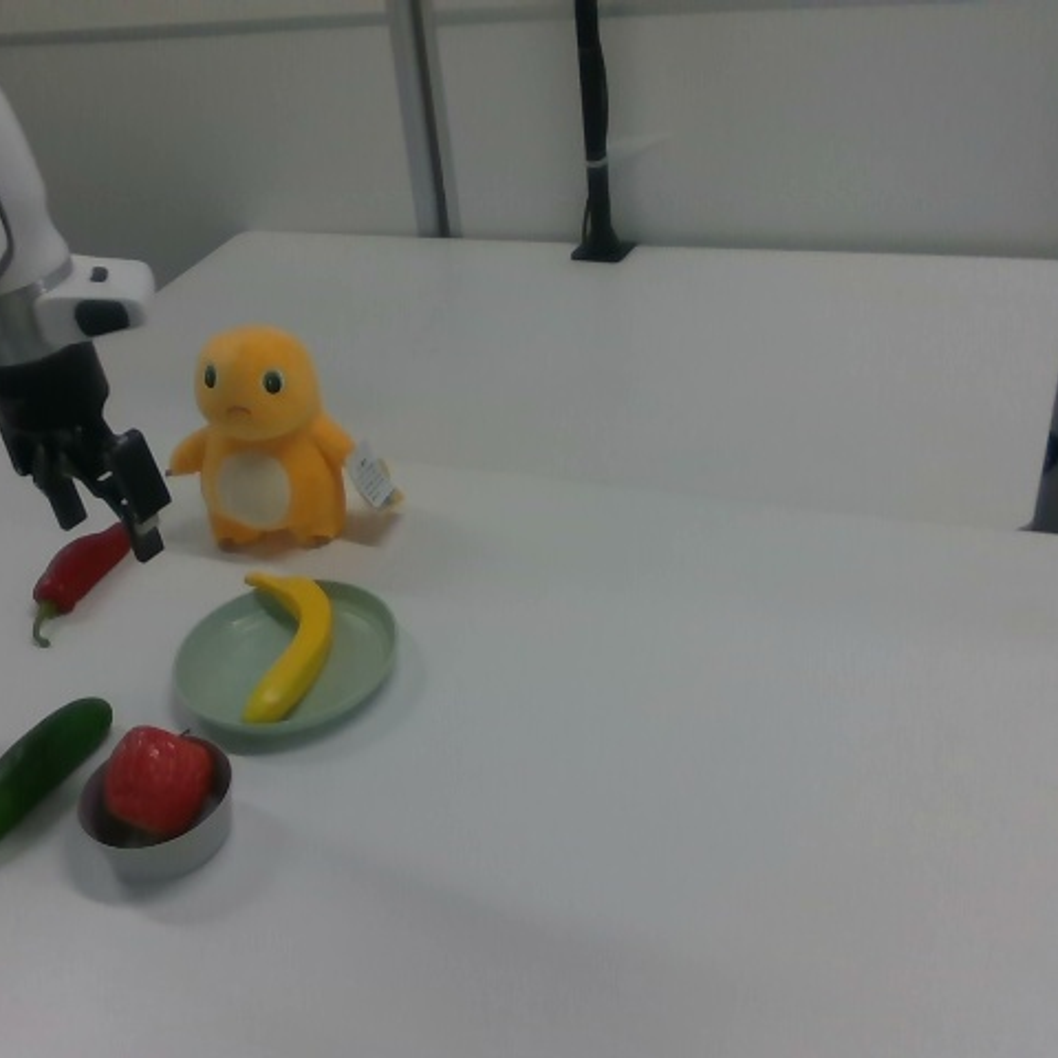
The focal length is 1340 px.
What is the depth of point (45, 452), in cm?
93.2
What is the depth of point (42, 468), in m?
0.952
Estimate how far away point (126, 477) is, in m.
0.892
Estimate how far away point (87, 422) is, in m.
0.897
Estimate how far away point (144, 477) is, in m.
0.902
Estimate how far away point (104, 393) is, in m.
0.910
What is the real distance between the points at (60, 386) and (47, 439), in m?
0.070
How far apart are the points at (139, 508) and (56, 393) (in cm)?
9.3
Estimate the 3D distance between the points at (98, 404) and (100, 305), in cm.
8.0
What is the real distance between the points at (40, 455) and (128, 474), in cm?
8.5
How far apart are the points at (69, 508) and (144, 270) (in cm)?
21.1
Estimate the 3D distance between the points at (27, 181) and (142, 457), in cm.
19.1
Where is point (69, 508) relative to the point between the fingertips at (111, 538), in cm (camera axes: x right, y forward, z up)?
-3.5, 1.8, 2.3
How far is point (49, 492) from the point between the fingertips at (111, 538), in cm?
5.7
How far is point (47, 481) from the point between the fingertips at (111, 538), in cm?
6.2
